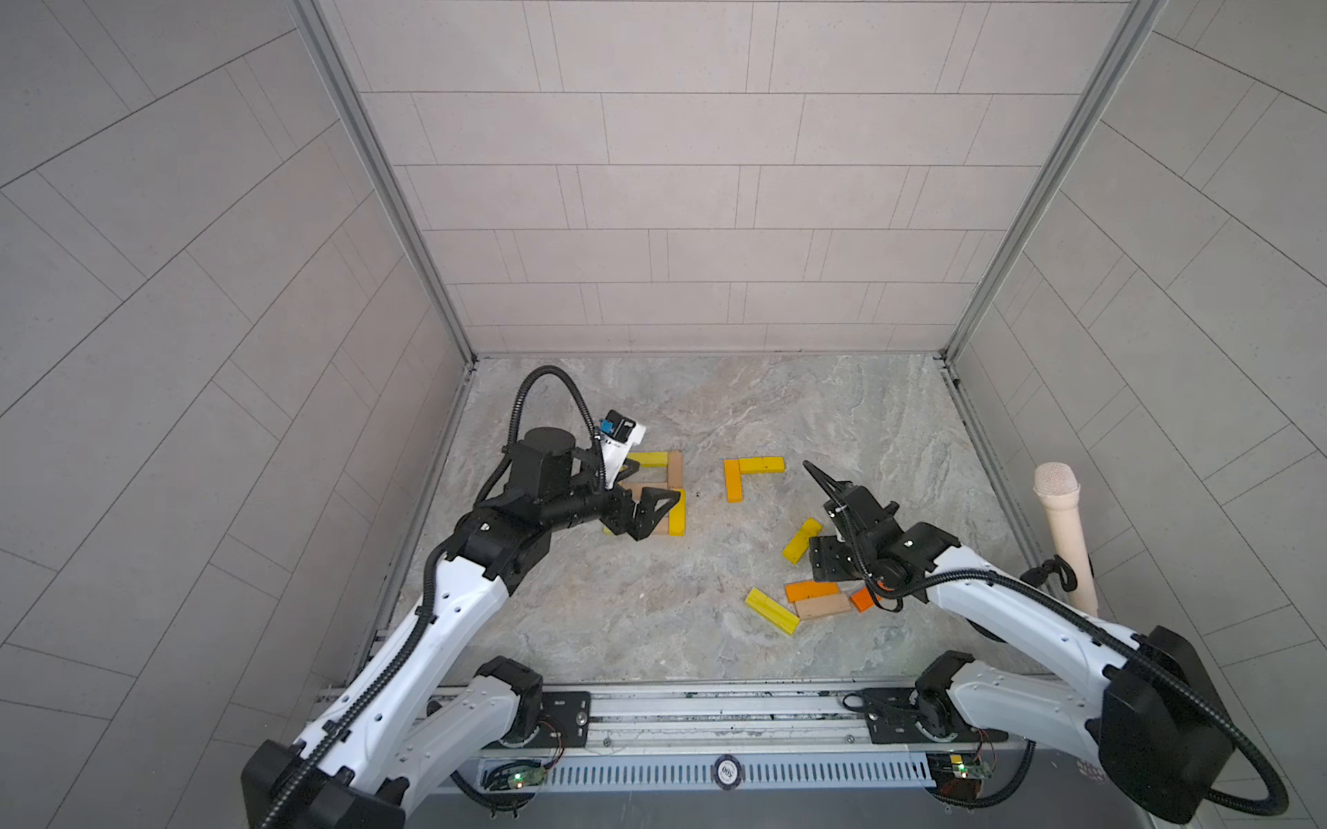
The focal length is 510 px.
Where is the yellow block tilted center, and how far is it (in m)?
(788, 622), 0.818 m
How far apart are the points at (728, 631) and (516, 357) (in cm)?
79.4
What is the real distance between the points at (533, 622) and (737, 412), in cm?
57.5
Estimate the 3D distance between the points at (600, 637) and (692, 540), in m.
0.226
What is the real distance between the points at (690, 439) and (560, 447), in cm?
54.0
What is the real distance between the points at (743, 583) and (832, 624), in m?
0.158
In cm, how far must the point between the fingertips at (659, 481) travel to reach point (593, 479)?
11.7
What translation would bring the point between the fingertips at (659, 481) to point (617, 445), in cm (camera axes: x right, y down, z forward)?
-4.6, -5.9, -9.6
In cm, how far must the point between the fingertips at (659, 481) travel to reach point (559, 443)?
20.1
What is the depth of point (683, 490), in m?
0.998
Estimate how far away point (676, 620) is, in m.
0.836
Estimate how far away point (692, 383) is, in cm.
117.5
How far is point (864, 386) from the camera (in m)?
1.171
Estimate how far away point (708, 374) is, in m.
1.197
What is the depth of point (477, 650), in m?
0.812
